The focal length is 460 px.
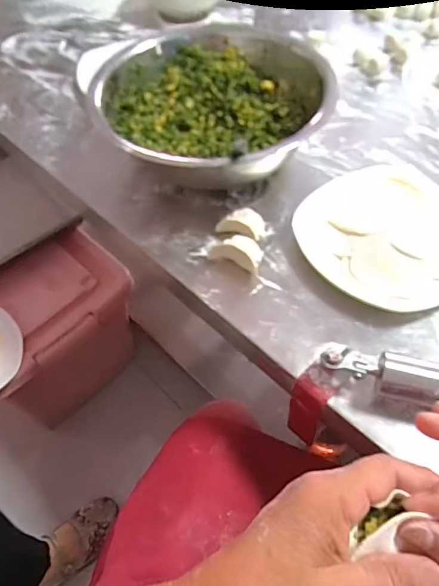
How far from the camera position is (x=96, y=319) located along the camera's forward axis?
82.6 centimetres

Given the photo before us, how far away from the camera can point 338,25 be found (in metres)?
0.750

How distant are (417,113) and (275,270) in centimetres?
32.8

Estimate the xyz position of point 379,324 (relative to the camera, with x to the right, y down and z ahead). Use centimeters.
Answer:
(15.0, 3.0, 43.5)

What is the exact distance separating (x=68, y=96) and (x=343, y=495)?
0.645 metres

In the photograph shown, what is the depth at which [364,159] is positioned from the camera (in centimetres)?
57.5

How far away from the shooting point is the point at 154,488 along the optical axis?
1.515 ft

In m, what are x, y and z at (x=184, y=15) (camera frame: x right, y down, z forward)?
(-0.061, -0.477, 0.799)

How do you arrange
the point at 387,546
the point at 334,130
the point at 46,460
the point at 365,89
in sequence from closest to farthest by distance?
1. the point at 387,546
2. the point at 334,130
3. the point at 365,89
4. the point at 46,460

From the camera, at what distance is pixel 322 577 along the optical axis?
19.7cm

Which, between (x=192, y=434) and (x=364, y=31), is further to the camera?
(x=364, y=31)

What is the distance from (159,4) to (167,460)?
2.447ft

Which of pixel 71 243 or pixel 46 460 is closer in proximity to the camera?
pixel 71 243

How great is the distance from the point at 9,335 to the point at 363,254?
0.582 metres

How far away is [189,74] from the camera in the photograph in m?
0.579

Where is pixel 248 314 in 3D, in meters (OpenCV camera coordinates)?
(0.028, 0.020, 0.449)

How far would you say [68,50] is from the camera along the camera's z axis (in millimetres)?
733

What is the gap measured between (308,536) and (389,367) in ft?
0.653

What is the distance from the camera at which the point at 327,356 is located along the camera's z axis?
385 millimetres

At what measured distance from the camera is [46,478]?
1048mm

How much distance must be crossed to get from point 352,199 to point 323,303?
0.127 meters

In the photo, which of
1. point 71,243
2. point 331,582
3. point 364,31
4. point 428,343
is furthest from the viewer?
point 71,243

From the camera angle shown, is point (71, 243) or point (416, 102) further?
point (71, 243)
